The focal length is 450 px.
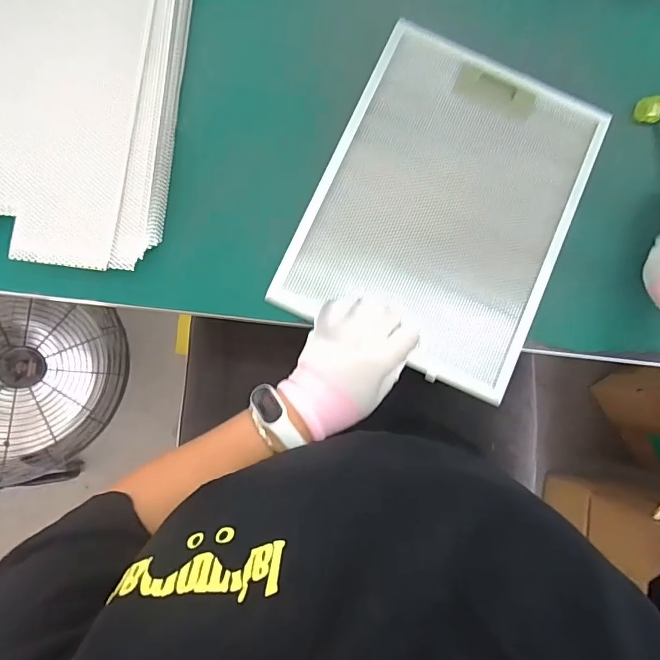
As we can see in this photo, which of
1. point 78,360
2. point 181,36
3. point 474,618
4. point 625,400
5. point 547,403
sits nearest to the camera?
point 474,618

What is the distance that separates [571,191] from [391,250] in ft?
0.668

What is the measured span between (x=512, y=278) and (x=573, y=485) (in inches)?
32.98

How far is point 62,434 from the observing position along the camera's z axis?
3.028ft

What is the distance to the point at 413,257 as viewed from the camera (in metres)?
0.472

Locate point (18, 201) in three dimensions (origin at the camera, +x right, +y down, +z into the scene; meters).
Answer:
(-0.291, -0.120, 0.420)

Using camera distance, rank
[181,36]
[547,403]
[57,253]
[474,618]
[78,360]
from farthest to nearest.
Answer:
1. [547,403]
2. [78,360]
3. [181,36]
4. [57,253]
5. [474,618]

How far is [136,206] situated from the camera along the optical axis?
42.9cm

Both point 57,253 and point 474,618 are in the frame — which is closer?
point 474,618

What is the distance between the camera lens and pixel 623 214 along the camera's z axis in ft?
1.698

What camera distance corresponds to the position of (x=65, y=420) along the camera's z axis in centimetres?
92.8

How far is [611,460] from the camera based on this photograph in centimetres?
106.0

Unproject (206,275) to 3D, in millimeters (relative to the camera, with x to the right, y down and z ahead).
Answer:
(-127, -56, 461)

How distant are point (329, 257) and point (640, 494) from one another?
0.880 metres

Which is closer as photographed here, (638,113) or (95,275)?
(95,275)

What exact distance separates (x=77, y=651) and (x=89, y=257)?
32.0cm

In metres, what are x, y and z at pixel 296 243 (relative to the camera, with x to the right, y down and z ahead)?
(-0.034, -0.088, 0.457)

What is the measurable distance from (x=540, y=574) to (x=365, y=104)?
446 mm

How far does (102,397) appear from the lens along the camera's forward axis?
3.274 feet

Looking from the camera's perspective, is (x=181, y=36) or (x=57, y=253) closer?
(x=57, y=253)

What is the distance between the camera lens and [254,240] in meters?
0.466

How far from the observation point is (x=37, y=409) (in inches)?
34.87

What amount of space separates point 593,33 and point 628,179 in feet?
0.616
